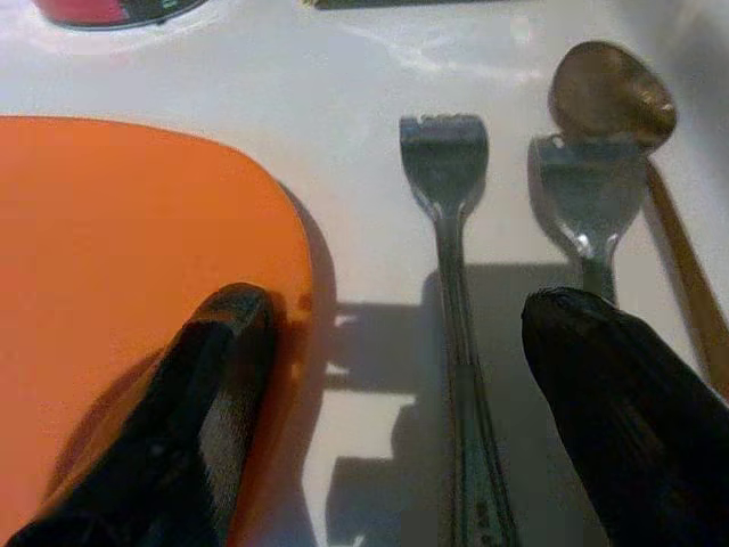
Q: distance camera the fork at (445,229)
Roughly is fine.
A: Around 5 in.
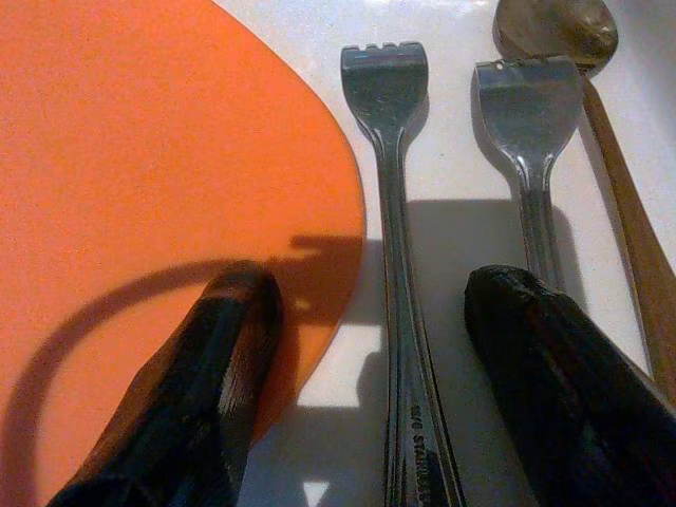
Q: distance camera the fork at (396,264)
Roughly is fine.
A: Around 4 in.
